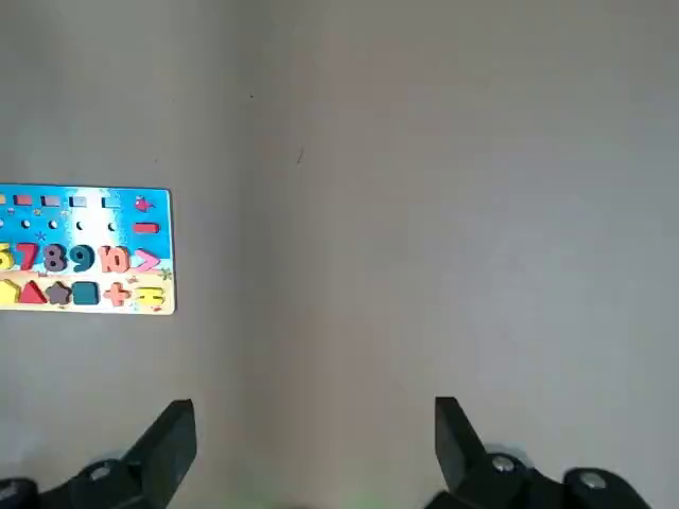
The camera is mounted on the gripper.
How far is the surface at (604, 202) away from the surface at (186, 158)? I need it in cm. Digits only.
56.3
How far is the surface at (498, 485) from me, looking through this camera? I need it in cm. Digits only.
8.8
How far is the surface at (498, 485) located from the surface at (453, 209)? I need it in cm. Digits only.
49.2
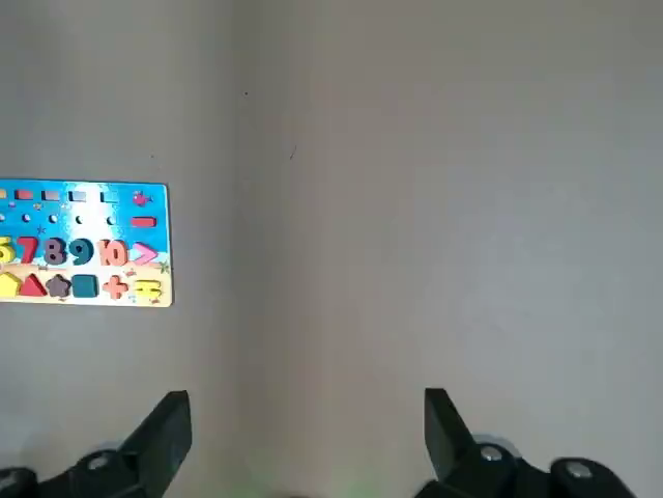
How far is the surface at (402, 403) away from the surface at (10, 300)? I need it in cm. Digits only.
60.4
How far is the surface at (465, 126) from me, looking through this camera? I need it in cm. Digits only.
53.0
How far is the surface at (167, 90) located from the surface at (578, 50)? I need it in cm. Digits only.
53.7
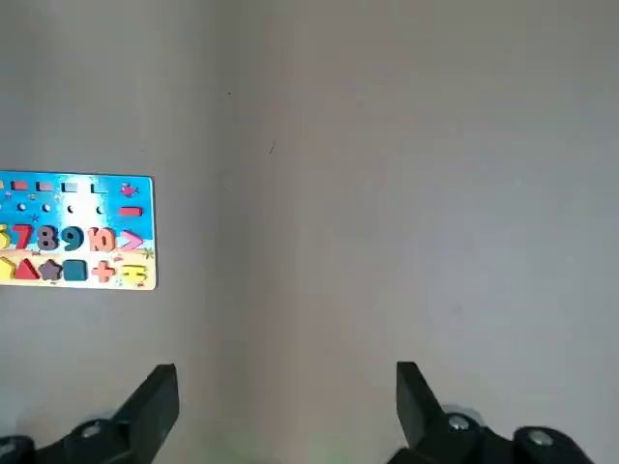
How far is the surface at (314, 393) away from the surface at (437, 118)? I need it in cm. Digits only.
47.5
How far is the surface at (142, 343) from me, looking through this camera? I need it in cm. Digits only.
60.9
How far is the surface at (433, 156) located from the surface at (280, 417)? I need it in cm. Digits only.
49.0
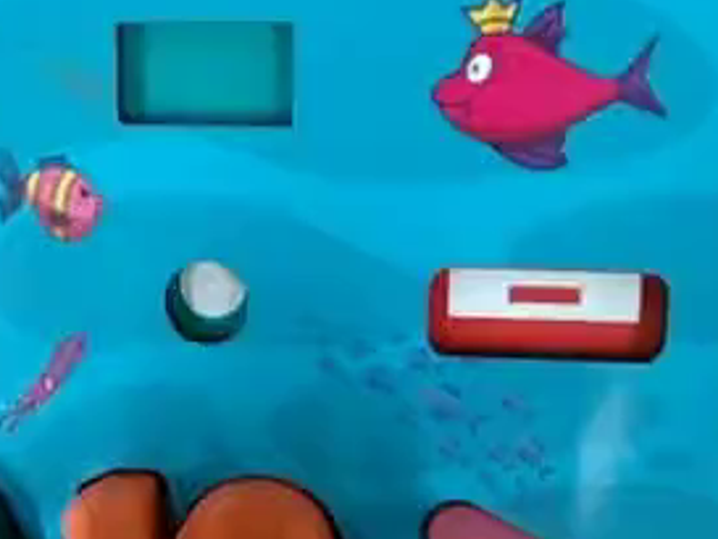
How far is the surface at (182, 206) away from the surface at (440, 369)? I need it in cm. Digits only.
4.4
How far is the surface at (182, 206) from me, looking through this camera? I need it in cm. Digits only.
14.7
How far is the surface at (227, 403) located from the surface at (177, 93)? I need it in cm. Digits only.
4.6
